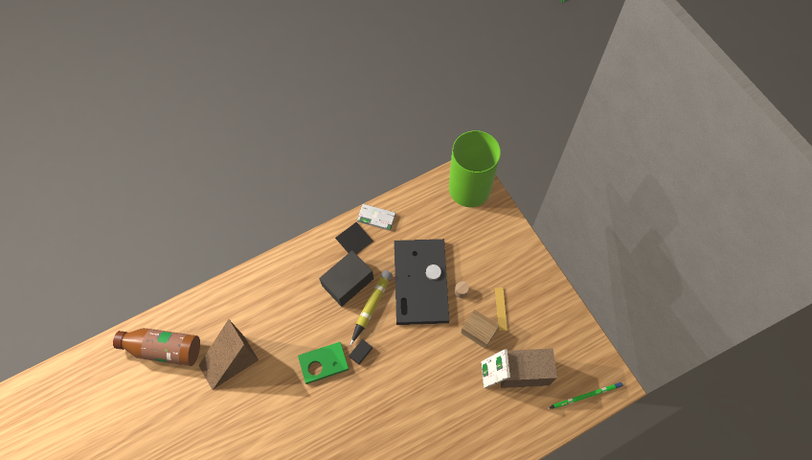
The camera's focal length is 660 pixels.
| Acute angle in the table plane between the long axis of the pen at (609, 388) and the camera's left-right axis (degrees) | 17 |
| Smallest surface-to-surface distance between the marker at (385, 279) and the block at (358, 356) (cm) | 0.9 |
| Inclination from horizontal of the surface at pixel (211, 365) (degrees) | 51 |
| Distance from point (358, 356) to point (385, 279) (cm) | 14.3 |
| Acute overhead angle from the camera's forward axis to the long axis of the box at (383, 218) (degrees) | 72 |
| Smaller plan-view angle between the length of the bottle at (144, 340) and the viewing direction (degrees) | 81 |
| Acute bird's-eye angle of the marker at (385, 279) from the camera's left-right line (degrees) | 64 |
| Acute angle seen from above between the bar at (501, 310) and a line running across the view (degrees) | 88 |
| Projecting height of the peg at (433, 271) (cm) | 0.7 |
